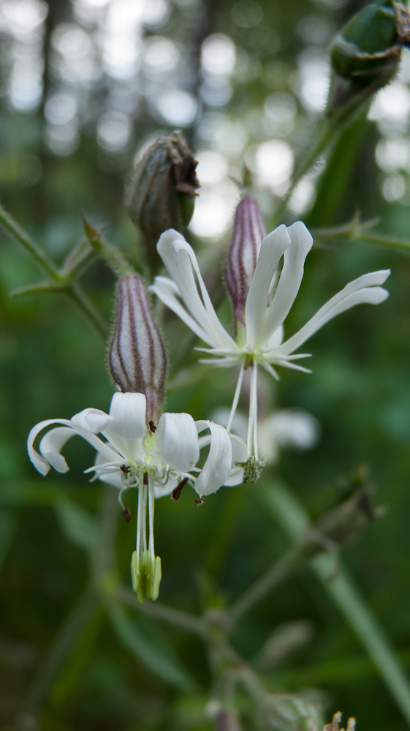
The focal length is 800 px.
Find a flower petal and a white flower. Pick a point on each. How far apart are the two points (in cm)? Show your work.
Flower petal: at (264, 282), depth ≈ 6.1 cm
White flower: at (257, 306), depth ≈ 6.2 cm
Difference in the image plane ≈ 0.2 cm
Depth difference = 6.2 - 6.1 = 0.1 cm
Distance = sqrt(difference in the image plane^2 + depth difference^2) = sqrt(0.2^2 + 0.1^2) = 0.2 cm
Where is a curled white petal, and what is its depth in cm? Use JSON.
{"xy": [188, 286], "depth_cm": 6.0}
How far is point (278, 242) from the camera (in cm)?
5.6
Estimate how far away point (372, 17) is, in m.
0.07
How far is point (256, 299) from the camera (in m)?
0.06
